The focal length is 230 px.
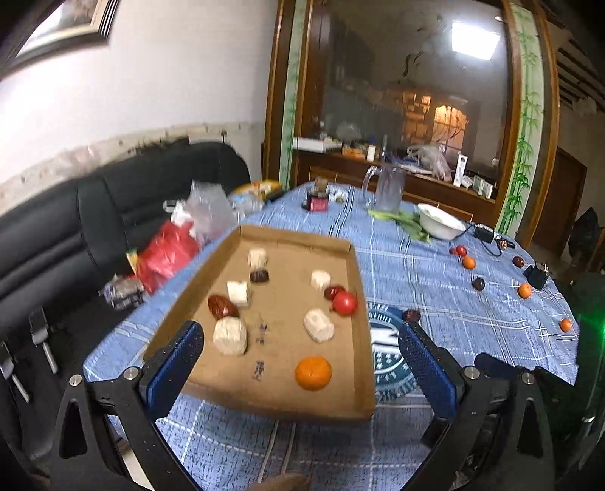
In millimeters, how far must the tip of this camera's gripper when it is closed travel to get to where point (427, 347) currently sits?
72

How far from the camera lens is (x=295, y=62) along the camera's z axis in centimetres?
121.4

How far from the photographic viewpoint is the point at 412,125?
106.8 cm

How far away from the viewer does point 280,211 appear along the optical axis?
565 millimetres

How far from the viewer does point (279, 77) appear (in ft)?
4.122

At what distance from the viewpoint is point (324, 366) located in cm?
19.7

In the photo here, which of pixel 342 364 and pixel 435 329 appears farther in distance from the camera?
pixel 435 329

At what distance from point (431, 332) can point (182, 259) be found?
70.9cm

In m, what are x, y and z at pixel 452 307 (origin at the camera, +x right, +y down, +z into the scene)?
(0.251, 0.089, 0.322)

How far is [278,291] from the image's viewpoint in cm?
31.9

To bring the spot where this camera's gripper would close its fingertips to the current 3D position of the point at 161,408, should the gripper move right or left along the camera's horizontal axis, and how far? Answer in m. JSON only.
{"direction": "left", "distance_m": 0.049}

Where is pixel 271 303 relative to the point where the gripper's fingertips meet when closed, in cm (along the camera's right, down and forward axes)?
(-3.8, 2.9, 16.4)

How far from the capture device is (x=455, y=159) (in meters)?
1.001

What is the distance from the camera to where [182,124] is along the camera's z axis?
1115 mm

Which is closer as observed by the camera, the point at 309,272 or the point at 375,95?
the point at 309,272

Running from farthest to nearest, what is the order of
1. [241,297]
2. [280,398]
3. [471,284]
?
[471,284]
[241,297]
[280,398]

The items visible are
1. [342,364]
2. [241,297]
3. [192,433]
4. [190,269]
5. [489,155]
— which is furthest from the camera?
[489,155]

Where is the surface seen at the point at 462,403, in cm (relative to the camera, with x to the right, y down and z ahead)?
(5.1, 4.7, 4.9)

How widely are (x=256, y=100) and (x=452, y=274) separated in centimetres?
179.8

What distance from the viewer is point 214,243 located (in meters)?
0.421

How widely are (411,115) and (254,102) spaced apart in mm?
1161

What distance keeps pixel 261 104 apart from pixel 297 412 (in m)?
1.978

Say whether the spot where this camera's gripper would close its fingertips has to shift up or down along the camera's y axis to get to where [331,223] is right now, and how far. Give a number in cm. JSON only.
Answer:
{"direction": "up", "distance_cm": 10.6}

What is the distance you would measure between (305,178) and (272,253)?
44.82 inches

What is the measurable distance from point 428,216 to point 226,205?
0.716 m

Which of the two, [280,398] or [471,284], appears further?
[471,284]

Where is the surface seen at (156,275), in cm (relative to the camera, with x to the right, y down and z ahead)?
(-46.4, 6.9, 63.9)
